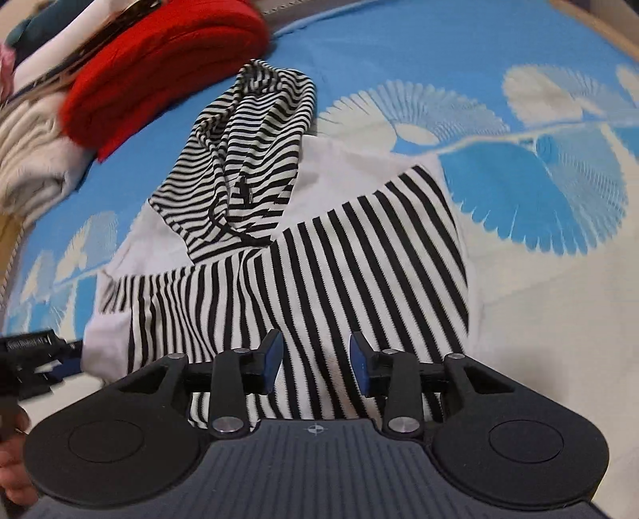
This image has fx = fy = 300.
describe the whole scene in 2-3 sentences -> A striped hooded top with white panels is spread out on a sheet with a blue and cream shell-like pattern. Folded fabrics, including a bright red one, are stacked at the upper left. A black gripper with blue-tipped jaws fills the bottom of the view, and part of a hand and another black device show at the left edge.
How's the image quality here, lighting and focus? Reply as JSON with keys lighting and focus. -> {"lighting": "soft and even, no harsh shadows", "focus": "mostly clear, slightly soft"}
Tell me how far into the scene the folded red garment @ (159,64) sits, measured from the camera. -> Approximately 47.9 cm
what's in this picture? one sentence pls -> A black gripper with two blue-tipped jaws is in front of a black-and-white striped hooded top laid on a blue and cream patterned sheet, with folded fabrics behind it.
